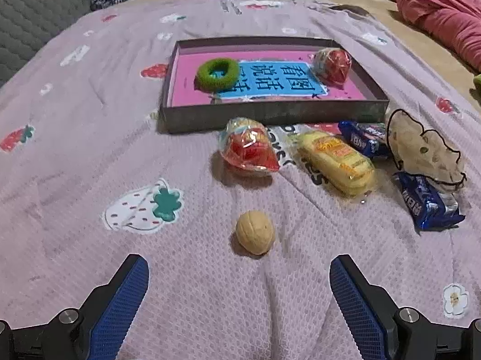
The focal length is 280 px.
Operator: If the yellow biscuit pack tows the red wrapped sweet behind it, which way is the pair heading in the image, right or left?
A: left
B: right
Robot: B
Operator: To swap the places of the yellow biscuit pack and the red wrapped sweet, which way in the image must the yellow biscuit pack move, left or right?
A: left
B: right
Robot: A
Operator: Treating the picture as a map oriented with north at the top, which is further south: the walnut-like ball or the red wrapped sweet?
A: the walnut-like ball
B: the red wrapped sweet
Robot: A
